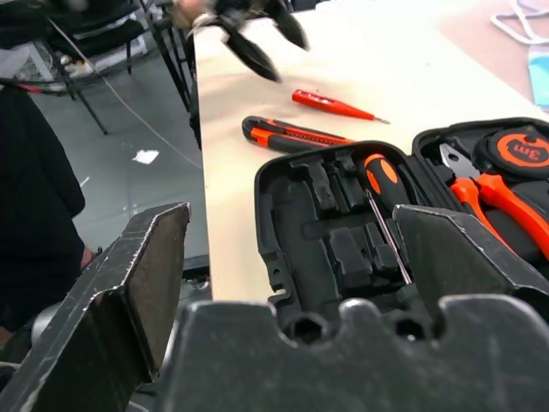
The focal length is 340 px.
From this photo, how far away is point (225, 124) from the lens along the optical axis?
41.2 cm

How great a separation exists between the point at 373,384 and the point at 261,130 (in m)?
0.346

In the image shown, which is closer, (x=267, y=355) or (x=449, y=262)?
(x=267, y=355)

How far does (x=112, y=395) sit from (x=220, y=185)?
11.21 inches

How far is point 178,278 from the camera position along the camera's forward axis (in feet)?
0.278

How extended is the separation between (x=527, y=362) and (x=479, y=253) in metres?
0.025

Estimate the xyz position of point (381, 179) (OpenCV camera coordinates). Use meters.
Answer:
(0.093, -0.019, 0.290)

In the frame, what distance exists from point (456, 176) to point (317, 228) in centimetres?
12.6

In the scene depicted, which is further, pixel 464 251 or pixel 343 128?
pixel 343 128

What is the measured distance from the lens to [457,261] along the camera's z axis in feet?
0.235

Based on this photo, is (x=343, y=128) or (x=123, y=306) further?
(x=343, y=128)

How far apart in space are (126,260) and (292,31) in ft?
1.326

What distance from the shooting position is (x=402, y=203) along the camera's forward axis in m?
0.272

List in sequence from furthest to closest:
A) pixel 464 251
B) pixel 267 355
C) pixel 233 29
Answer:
pixel 233 29 > pixel 464 251 > pixel 267 355

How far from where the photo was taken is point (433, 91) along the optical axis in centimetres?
41.0

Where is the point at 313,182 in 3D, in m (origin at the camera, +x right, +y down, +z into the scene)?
(0.037, -0.017, 0.298)

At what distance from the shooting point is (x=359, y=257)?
0.795 ft

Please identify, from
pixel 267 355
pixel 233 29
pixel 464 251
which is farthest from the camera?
pixel 233 29

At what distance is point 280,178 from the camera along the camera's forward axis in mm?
318

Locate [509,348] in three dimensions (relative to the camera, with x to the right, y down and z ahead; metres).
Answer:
(0.033, 0.020, 0.046)

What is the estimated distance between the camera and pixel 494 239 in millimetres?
69

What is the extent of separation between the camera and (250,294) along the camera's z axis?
0.257m

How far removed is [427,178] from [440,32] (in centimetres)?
35.0
